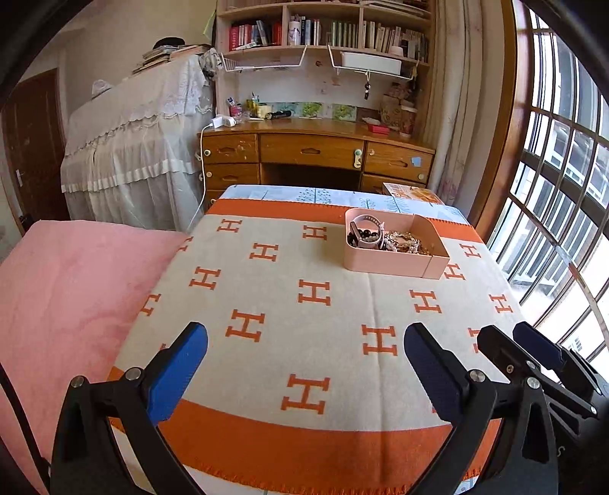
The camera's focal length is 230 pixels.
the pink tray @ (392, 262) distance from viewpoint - 34.8cm
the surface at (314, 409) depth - 21.2cm
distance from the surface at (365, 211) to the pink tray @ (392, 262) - 13.2cm
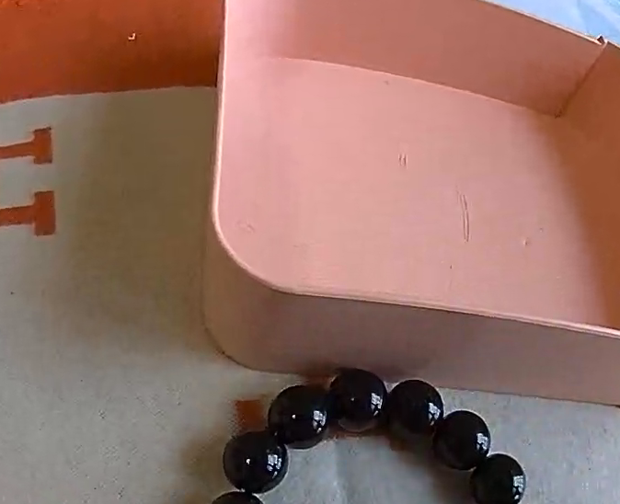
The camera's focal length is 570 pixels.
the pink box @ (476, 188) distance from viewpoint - 19.3cm
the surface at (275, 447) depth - 12.4cm
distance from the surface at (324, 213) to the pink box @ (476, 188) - 5.9cm
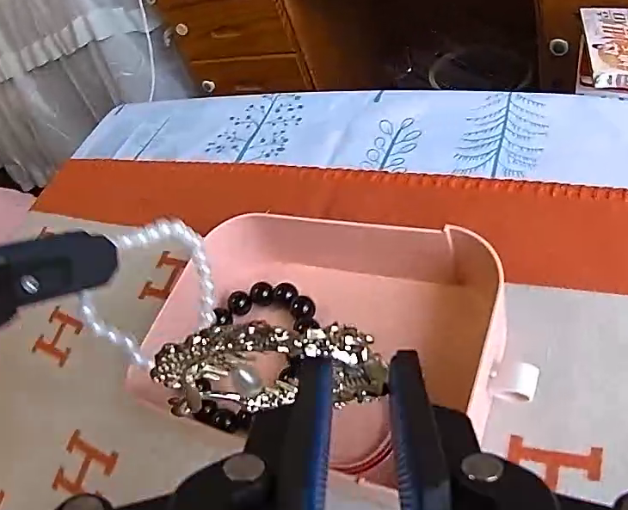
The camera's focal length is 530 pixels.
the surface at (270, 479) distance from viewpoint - 8.0cm
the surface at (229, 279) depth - 32.6cm
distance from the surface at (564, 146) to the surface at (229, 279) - 24.1cm
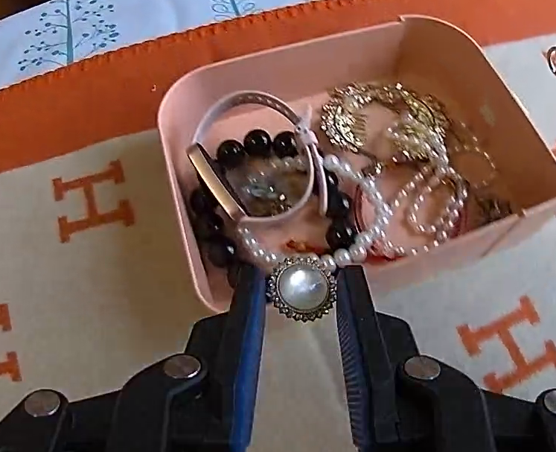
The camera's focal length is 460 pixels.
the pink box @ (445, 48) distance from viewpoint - 23.8cm
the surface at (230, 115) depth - 25.7cm
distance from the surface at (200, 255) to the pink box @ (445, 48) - 17.8cm
